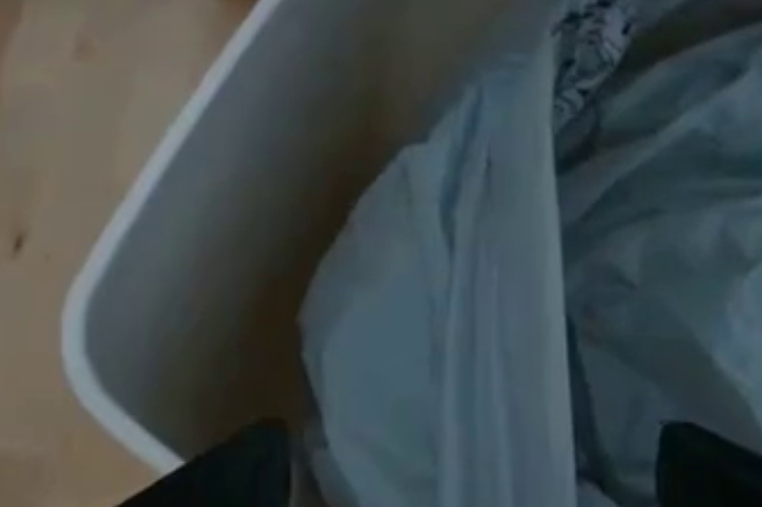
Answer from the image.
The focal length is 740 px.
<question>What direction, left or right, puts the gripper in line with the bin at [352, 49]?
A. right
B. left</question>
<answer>B</answer>
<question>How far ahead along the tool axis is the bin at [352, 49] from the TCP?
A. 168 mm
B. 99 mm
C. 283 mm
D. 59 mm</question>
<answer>A</answer>
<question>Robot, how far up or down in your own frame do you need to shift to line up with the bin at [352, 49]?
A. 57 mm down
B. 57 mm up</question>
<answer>B</answer>
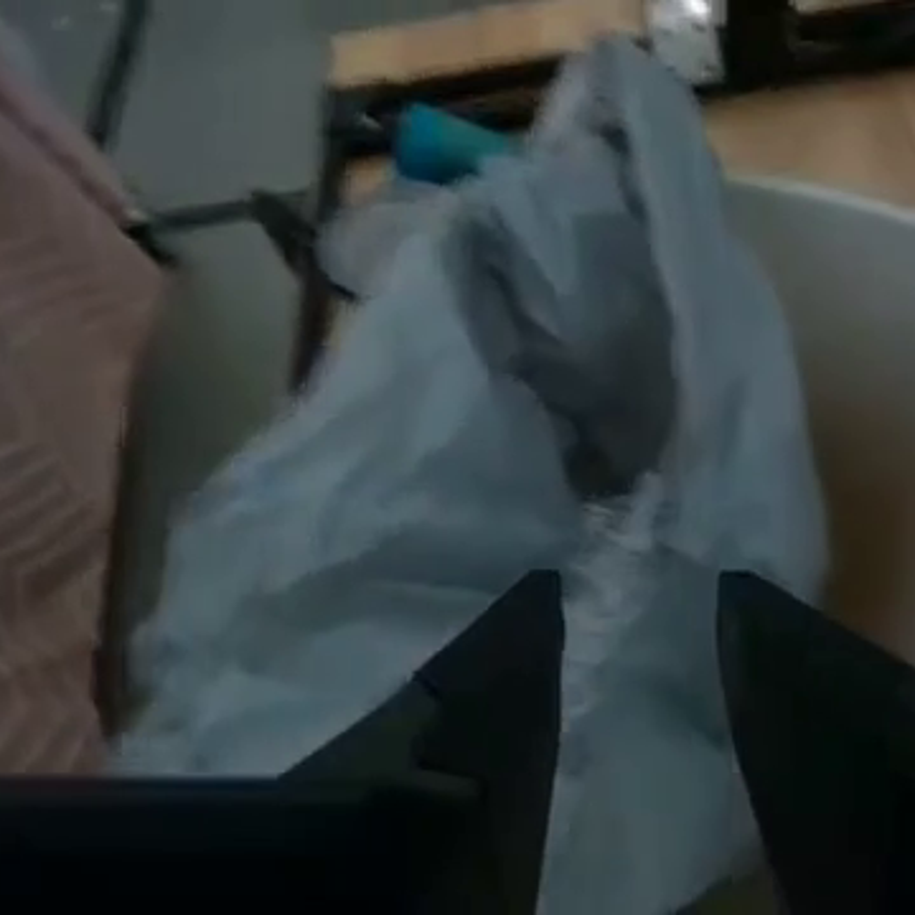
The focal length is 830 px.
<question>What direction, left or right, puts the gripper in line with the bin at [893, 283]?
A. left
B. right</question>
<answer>B</answer>
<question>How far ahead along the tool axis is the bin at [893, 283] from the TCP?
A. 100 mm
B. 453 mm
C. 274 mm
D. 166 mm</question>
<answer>D</answer>
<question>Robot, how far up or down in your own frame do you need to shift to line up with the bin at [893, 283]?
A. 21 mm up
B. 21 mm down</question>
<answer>A</answer>
